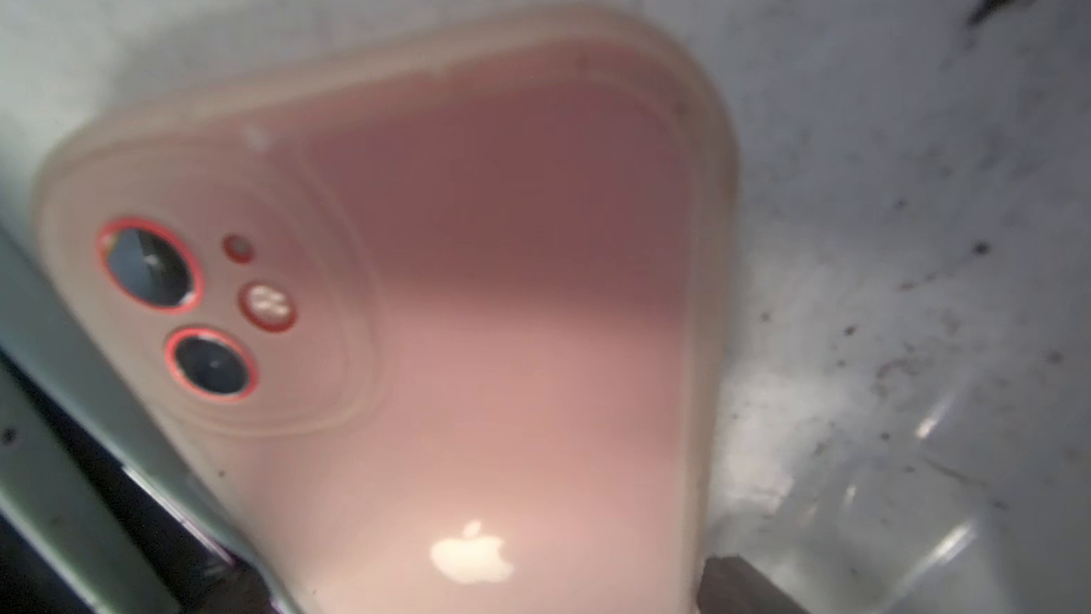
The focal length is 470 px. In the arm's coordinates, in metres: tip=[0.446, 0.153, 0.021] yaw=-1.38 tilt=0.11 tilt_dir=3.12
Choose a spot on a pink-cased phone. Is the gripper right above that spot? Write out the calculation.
Pink-cased phone: at (442, 350)
Going straight down, the gripper lands at: (501, 610)
Error right in the picture ≈ -0.010 m
Error up in the picture ≈ 0.058 m
Picture right, in the arm's axes = (cos(yaw), sin(yaw)) = (cos(-1.38), sin(-1.38)) = (0.190, -0.982)
Picture up, in the arm's axes = (-sin(yaw), cos(yaw)) = (0.982, 0.190)
Move = error right · picture right + error up · picture up = -0.010 · (0.190, -0.982) + 0.058 · (0.982, 0.190) = (0.055, 0.021) m
Target = tip + move = (0.446, 0.153) + (0.055, 0.021) = (0.501, 0.174) m
Distance to move = √(0.055² + 0.021²) = 0.059 m
Lined up (within 0.02 m)? 0.059 ≥ 0.02, so no
